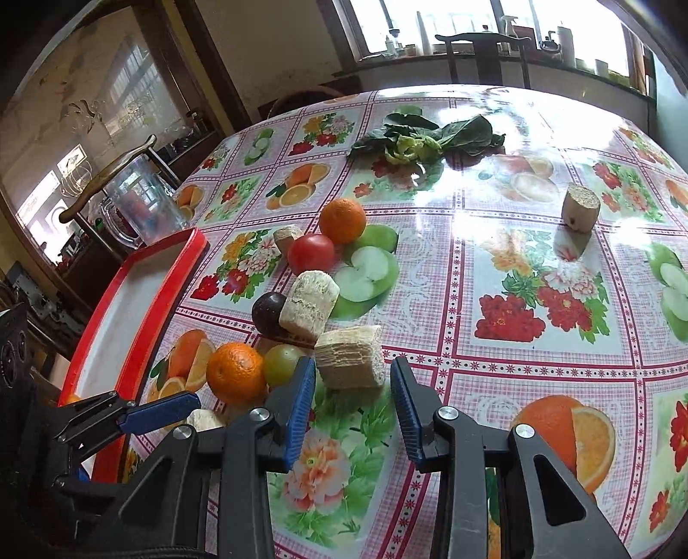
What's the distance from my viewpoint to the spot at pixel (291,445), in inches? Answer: 2.8in
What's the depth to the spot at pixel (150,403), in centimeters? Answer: 12.2cm
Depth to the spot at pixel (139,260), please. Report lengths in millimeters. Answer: 319mm
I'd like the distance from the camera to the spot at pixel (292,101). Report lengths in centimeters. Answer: 137.7cm
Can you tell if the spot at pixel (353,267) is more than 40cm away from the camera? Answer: no
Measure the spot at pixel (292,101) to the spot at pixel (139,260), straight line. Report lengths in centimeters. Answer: 162.7cm
